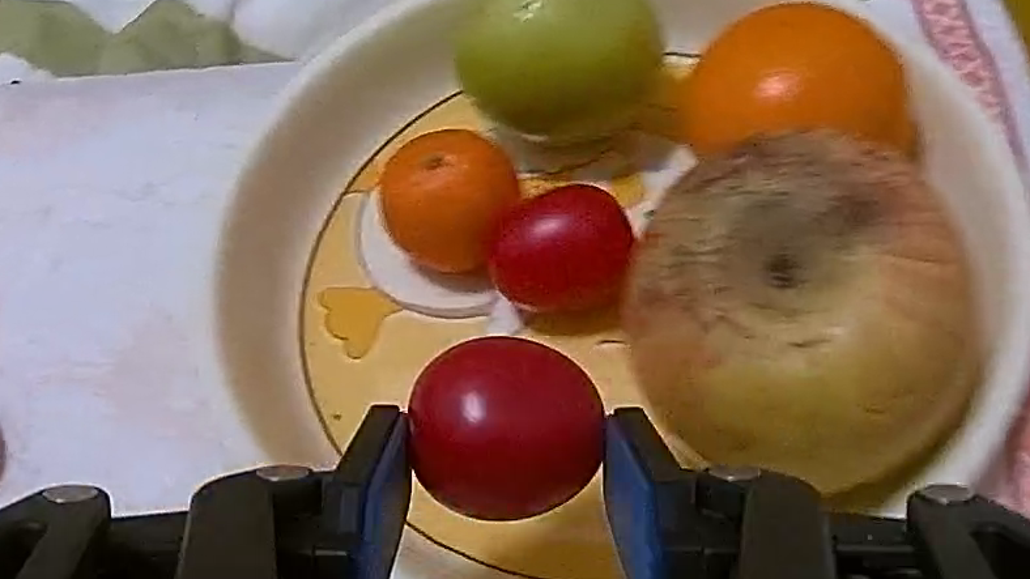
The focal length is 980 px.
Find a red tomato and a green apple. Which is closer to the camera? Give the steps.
Red tomato: at (565, 246), depth: about 22.2 cm
Green apple: at (560, 37), depth: about 24.6 cm
Depths: 22.2 < 24.6
Closer to the camera: red tomato
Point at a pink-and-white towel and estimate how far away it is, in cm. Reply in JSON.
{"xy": [67, 230], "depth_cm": 29.2}
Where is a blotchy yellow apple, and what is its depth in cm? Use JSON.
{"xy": [800, 303], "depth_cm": 16.7}
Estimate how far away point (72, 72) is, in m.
0.632
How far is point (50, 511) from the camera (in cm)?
9.0
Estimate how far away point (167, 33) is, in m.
0.579
